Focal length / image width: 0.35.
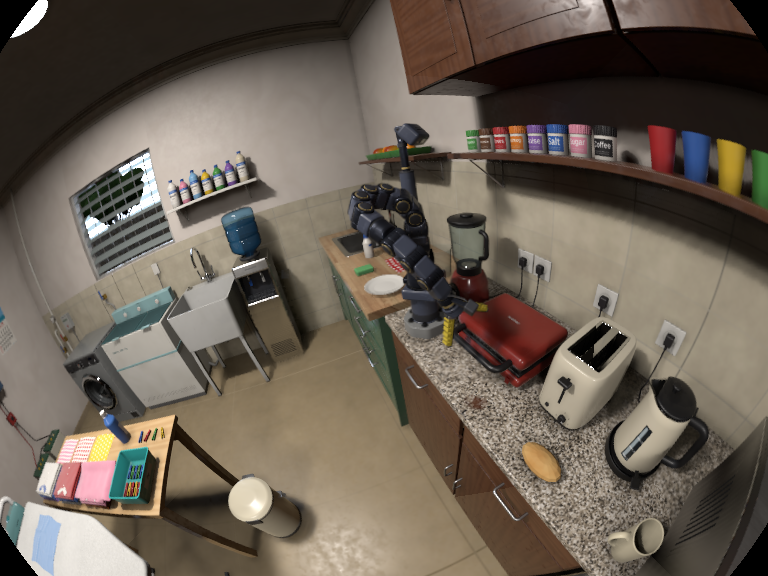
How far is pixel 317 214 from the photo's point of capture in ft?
7.489

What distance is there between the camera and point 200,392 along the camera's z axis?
1955 millimetres

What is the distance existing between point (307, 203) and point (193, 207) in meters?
1.023

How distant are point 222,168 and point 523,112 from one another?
2.155m

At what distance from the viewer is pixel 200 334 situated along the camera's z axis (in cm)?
170.6

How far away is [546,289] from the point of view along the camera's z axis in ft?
3.029

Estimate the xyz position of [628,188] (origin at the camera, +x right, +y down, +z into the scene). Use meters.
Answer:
(0.659, -0.268, 0.484)

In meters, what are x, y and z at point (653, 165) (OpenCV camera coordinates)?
(0.566, -0.257, 0.324)

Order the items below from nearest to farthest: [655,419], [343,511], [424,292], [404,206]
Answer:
1. [655,419]
2. [404,206]
3. [424,292]
4. [343,511]

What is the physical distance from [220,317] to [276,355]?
71.9cm

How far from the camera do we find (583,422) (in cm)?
48.1

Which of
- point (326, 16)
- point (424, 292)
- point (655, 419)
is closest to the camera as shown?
point (655, 419)

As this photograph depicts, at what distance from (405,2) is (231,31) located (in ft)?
5.633

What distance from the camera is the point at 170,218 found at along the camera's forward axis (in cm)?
177.7

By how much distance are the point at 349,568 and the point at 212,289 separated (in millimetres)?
2271

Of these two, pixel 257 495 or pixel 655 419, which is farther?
pixel 257 495

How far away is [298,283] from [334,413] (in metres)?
1.257

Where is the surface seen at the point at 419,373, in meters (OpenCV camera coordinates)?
(0.129, 0.310, 0.945)

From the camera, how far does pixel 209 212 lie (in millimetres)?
1910

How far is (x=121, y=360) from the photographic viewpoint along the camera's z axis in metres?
1.535

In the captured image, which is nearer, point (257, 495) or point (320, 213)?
point (257, 495)

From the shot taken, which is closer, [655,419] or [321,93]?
[655,419]

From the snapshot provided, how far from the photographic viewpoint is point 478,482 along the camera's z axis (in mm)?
691
